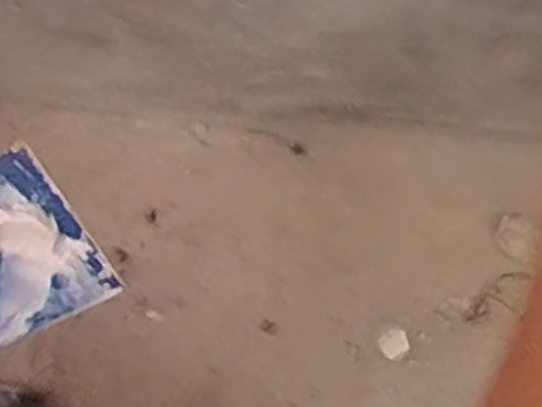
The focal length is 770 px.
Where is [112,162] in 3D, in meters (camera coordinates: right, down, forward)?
(-0.139, -0.038, 0.707)

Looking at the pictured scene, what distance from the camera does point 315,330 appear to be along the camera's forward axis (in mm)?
651

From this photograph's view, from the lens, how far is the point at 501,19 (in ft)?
1.50

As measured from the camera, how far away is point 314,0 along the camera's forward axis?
1.548ft

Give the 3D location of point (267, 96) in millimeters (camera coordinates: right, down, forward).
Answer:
(-2, -90, 641)

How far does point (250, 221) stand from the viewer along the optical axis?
68.0 cm

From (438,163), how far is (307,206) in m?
0.12

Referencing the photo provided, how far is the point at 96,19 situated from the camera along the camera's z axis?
0.54 metres

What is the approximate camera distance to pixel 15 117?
0.72 metres

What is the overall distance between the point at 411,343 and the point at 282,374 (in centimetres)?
10.9

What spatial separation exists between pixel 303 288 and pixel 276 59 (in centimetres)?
20.3

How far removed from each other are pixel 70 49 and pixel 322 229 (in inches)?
9.86

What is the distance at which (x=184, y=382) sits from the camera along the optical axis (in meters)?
0.66

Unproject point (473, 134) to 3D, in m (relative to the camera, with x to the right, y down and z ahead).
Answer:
(0.169, -0.058, 0.625)

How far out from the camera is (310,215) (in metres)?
0.67

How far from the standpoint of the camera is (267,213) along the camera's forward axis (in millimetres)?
678
